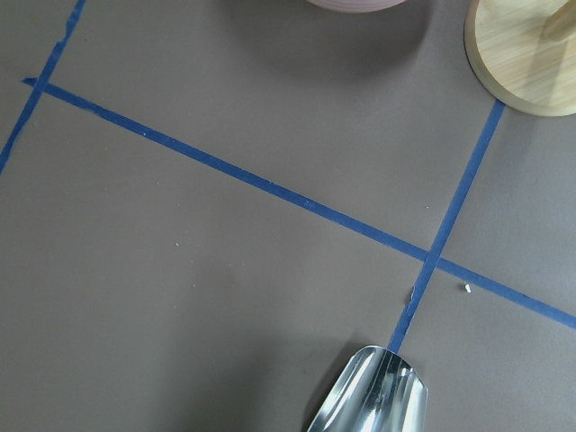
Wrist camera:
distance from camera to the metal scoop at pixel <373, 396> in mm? 346 mm.
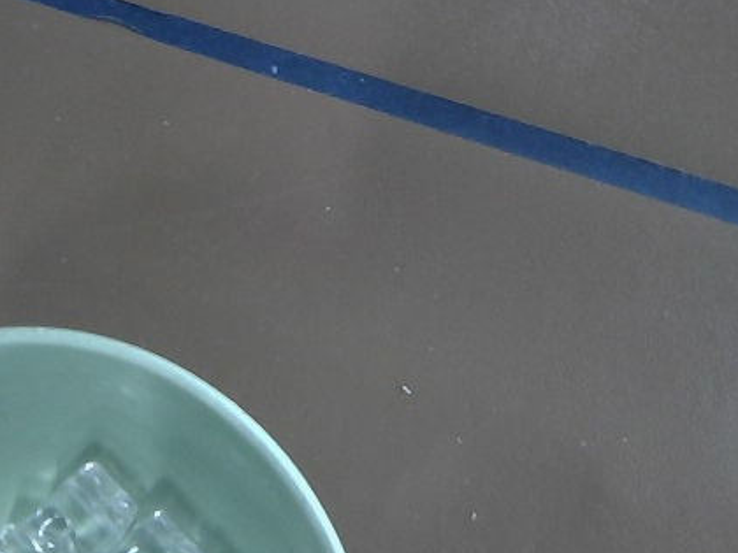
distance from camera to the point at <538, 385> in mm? 243 mm.
